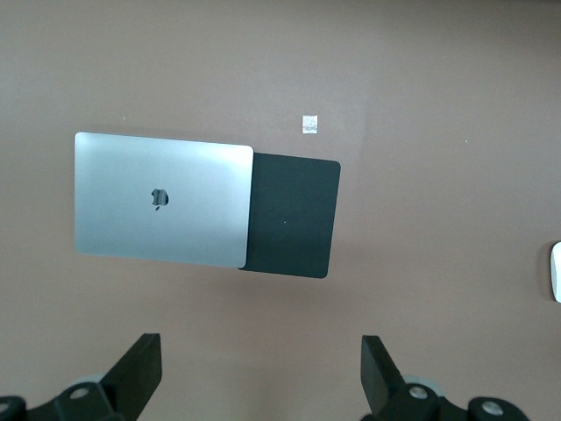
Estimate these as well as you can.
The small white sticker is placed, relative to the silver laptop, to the right in this shot.
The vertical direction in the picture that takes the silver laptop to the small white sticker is up.
